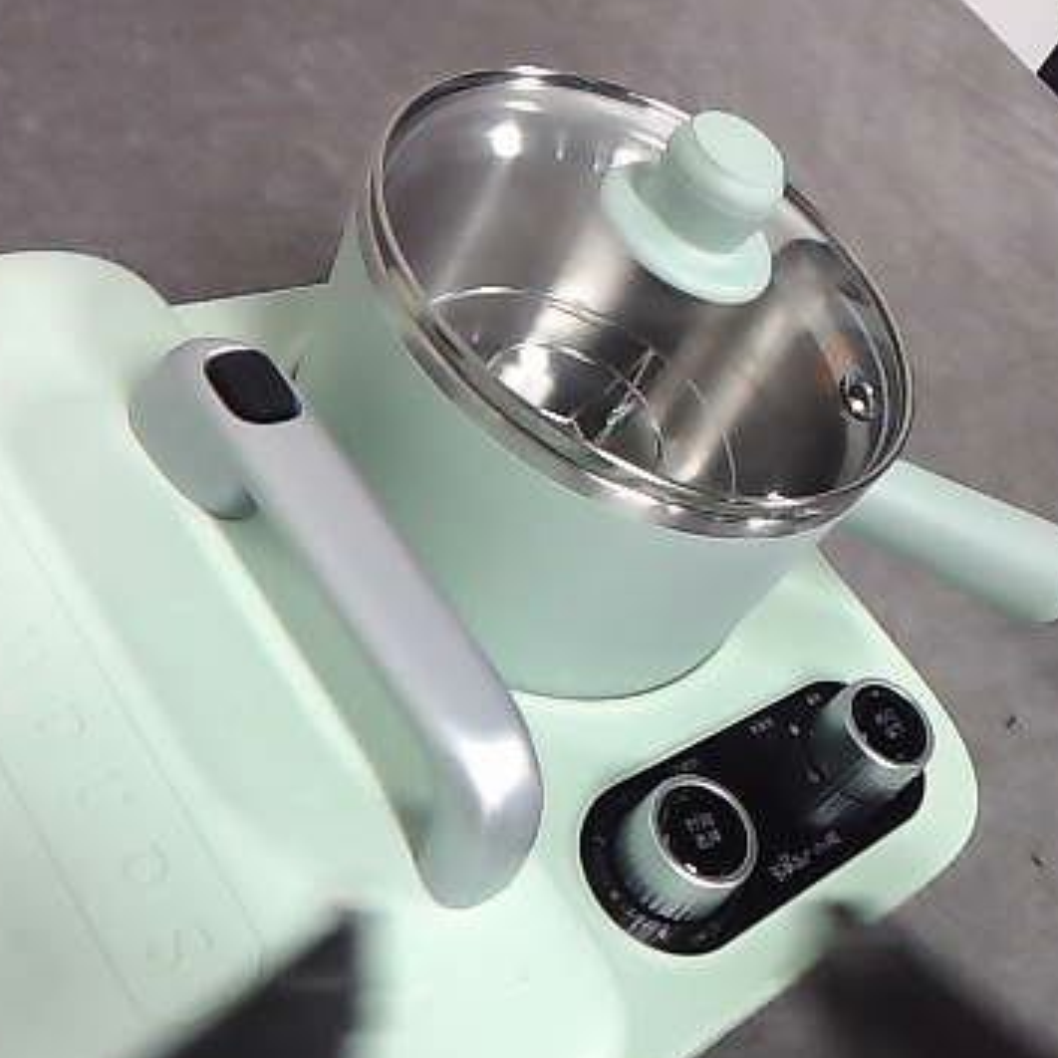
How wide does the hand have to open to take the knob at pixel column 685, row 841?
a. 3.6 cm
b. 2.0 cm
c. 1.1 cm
a
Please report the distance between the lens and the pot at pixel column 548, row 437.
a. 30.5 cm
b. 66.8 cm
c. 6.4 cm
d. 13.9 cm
a
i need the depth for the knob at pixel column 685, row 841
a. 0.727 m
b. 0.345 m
b
